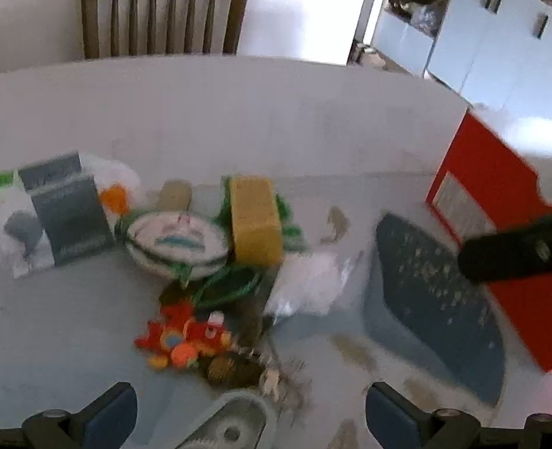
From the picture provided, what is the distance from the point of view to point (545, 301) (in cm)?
29.2

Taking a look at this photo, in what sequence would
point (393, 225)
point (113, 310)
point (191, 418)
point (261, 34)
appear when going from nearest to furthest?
point (191, 418), point (113, 310), point (393, 225), point (261, 34)

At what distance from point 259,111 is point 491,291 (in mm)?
313

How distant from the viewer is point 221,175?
38.9 cm

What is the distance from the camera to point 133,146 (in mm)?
399

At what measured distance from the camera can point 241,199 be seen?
0.31 m

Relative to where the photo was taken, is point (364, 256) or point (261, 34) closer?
point (364, 256)

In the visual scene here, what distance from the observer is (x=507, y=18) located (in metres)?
2.00

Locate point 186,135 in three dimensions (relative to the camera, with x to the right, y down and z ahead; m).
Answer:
(-0.089, -0.091, 0.428)

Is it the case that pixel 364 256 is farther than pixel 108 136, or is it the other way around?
pixel 108 136

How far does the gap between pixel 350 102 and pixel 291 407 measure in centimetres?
43.2

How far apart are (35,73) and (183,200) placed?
34.2 centimetres

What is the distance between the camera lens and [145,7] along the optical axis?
1.09 metres

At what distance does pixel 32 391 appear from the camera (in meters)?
0.21

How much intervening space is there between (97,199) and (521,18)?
2.46 metres

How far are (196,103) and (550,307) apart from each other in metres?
0.41

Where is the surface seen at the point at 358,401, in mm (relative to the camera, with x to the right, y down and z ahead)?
(51, 107, 248)

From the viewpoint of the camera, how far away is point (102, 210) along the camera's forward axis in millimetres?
293

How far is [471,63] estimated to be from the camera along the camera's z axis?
7.597 ft

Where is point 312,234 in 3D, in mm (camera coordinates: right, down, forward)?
(29, 8, 353)

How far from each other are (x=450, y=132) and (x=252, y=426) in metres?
0.50

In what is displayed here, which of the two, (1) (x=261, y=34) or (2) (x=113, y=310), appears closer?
(2) (x=113, y=310)

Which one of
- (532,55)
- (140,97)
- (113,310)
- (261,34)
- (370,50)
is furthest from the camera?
(370,50)
